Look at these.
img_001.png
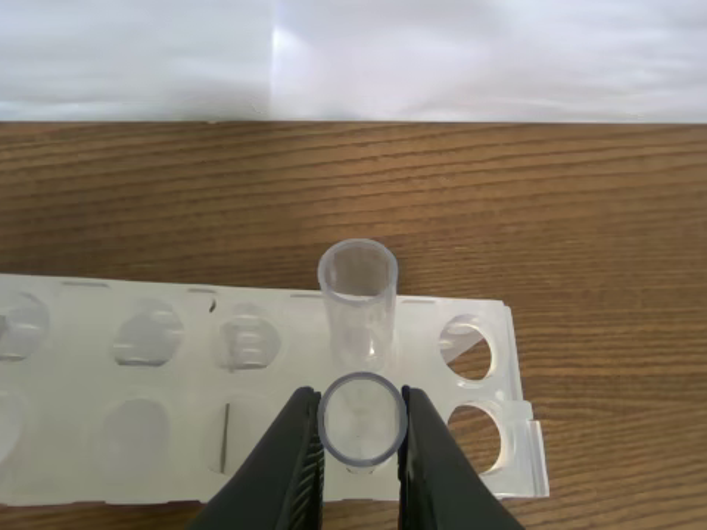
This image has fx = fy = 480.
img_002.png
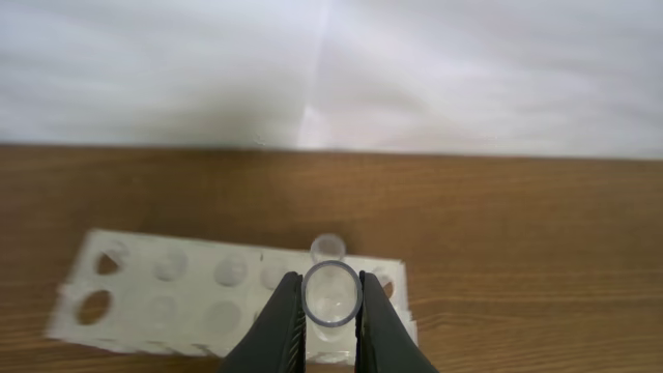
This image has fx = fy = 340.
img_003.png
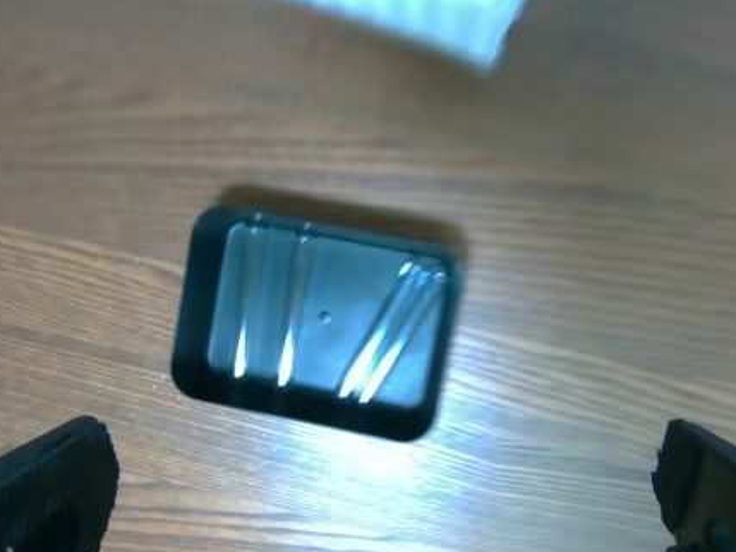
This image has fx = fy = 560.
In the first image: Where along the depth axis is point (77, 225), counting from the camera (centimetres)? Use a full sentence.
Along the camera's viewing axis, point (77, 225) is 23.2 centimetres out.
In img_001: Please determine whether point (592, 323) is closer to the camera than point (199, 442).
No.
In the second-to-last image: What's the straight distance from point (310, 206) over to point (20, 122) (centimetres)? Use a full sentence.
The straight-line distance between point (310, 206) and point (20, 122) is 25.3 centimetres.
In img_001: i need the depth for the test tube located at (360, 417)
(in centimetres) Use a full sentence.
The z-distance from the camera to the test tube located at (360, 417) is 8.8 centimetres.
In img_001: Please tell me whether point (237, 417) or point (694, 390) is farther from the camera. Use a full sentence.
Between point (694, 390) and point (237, 417), the one that lies farther from the camera is point (694, 390).
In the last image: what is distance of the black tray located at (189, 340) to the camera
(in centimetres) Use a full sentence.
The black tray located at (189, 340) appears at a camera distance of 39.2 centimetres.
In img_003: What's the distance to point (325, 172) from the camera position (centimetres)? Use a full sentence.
The photo places point (325, 172) at a depth of 39.9 centimetres.
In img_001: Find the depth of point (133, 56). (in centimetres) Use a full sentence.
Point (133, 56) lies at roughly 22.9 centimetres from the camera.
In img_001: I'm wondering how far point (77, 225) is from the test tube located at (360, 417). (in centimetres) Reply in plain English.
Straight-line distance, the test tube located at (360, 417) to point (77, 225): 20.2 centimetres.
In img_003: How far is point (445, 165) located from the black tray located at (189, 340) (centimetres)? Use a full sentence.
The estimated distance from the black tray located at (189, 340) to point (445, 165) is 21.6 centimetres.
